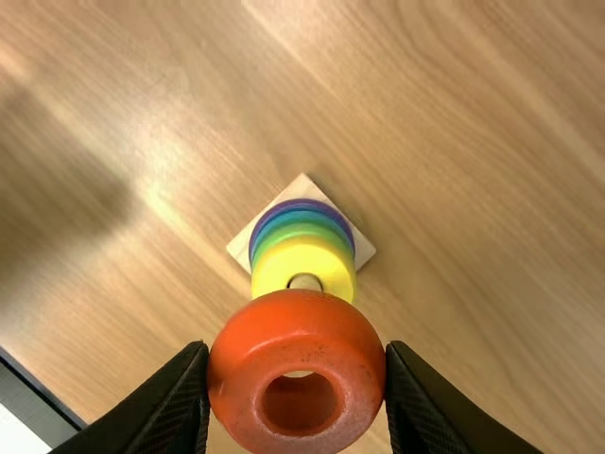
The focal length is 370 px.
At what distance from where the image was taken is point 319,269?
0.189 meters

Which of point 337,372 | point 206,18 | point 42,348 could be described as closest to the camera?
point 337,372

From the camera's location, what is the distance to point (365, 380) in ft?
0.287

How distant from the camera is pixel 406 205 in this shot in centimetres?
30.0

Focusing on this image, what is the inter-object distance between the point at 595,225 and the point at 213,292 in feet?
1.064

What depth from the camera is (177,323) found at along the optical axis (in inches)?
12.06

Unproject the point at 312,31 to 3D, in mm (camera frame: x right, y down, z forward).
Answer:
(13, -155, 286)

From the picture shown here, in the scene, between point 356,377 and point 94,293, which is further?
point 94,293

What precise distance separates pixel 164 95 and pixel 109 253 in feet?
0.447

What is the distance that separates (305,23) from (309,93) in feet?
0.177

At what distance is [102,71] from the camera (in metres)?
0.286

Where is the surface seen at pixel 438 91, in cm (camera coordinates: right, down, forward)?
(11.3, -11.0, 29.2)

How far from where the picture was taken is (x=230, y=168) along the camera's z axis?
29.5 cm

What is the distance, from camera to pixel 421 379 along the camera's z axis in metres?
0.070

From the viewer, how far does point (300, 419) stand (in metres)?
0.095

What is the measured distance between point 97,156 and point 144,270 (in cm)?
9.9

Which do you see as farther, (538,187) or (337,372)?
(538,187)
